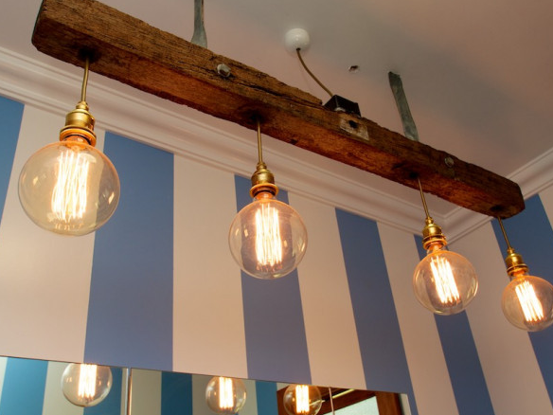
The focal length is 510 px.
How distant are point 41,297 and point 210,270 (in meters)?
0.60

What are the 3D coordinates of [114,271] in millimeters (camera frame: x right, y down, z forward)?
(-544, 215, 1703)

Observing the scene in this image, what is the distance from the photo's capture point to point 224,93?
1.26 m

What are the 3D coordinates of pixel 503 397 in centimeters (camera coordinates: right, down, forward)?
(107, 89, 236)

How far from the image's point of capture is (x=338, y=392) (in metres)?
1.96

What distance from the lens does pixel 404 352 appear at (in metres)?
2.28

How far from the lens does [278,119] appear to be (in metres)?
1.35

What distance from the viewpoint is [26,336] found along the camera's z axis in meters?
1.45

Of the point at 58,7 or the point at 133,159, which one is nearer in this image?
the point at 58,7

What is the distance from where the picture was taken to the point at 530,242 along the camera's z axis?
246cm

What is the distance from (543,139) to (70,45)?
2.09 m

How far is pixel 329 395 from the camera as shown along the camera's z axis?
75.9 inches

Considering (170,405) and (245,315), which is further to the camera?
(245,315)

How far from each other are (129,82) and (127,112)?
80cm

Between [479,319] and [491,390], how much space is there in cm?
35

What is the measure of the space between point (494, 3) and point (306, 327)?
1.38 meters

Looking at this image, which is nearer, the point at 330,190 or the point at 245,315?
the point at 245,315

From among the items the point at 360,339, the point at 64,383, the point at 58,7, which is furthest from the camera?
the point at 360,339

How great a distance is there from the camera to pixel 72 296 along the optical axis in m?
1.59

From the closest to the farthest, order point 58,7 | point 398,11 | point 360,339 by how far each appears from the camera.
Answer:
point 58,7 → point 398,11 → point 360,339

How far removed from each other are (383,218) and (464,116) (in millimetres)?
686

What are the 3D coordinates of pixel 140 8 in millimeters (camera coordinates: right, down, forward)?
(-451, -662, 1708)

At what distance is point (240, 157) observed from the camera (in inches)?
88.3
